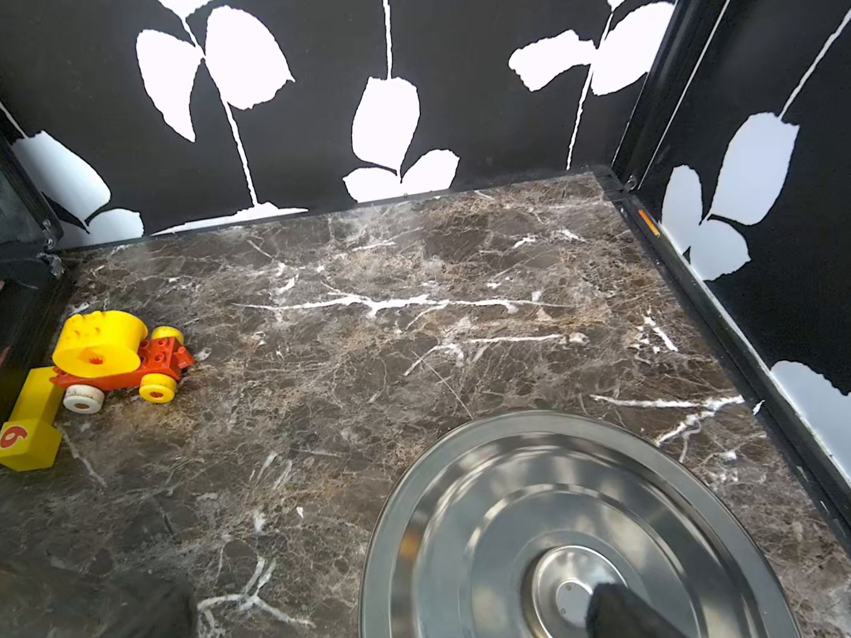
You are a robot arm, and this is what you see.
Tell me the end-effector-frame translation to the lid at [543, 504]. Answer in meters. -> It's 0.106 m right, 0.115 m down and 0.148 m forward.
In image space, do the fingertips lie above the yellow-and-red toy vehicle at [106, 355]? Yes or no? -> No.
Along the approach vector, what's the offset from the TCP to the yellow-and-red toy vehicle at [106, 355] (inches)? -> Estimated 9.0 in.
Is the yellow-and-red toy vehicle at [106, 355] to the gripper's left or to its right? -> Left, that's it.
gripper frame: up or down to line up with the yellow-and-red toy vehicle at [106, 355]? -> Shift down.
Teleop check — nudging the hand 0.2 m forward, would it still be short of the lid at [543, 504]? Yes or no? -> no
